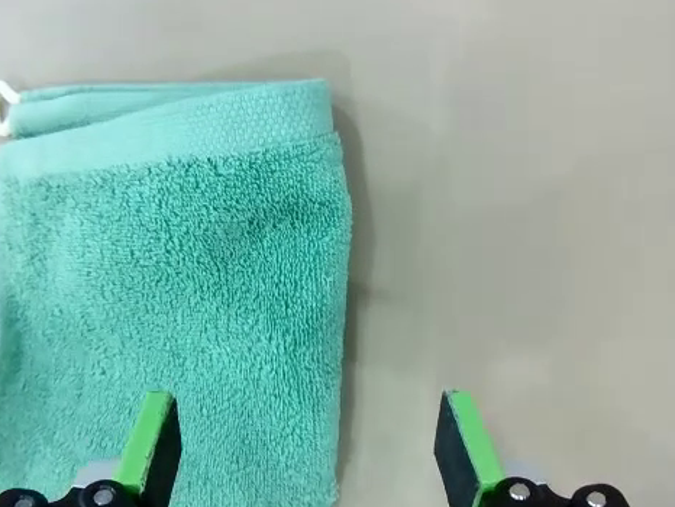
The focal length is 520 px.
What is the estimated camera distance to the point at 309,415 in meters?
0.178

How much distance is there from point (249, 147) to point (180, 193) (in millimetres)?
30

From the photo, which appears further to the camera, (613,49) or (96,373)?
(96,373)

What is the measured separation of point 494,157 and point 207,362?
12.6 cm

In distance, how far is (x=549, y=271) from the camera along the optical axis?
171mm

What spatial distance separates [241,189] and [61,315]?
0.105m

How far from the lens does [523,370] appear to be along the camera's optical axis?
0.177m

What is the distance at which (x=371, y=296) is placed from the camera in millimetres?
190

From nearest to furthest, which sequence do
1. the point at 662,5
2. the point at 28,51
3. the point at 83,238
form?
the point at 662,5 → the point at 83,238 → the point at 28,51

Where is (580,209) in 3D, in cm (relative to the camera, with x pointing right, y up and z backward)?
(8.3, 1.5, -16.6)

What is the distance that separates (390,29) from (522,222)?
0.268 feet

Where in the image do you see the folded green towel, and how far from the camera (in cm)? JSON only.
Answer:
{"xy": [168, 291], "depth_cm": 18.5}

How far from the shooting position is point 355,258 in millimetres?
190

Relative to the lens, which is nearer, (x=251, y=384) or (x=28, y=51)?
(x=251, y=384)

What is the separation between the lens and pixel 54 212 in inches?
7.79

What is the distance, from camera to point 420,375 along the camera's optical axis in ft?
0.617

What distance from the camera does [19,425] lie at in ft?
0.633

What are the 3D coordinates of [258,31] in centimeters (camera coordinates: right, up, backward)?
(-2.9, 8.6, -18.8)
